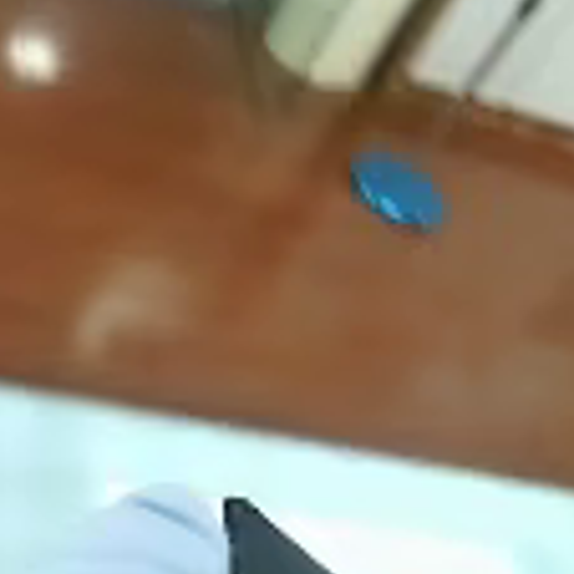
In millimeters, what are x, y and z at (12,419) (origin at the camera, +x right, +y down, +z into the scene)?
(-184, 88, 808)

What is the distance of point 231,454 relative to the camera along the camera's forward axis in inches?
34.35

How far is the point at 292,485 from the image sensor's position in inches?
34.50

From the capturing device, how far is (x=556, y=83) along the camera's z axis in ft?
9.665

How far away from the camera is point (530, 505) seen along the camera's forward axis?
0.974m

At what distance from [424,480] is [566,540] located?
125 millimetres

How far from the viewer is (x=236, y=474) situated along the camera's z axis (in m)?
0.860

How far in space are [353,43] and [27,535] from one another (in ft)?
6.870

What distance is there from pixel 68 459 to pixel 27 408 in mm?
48

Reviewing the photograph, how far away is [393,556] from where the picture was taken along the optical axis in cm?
86.8

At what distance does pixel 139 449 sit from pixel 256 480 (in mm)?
89

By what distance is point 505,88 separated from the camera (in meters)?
2.915

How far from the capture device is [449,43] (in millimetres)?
2775

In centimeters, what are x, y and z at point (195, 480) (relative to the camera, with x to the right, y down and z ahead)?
(-6.3, 13.4, 84.0)

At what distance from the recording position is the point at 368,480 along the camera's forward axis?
0.916 metres

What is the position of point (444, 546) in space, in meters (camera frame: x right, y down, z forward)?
(0.116, 0.191, 0.898)
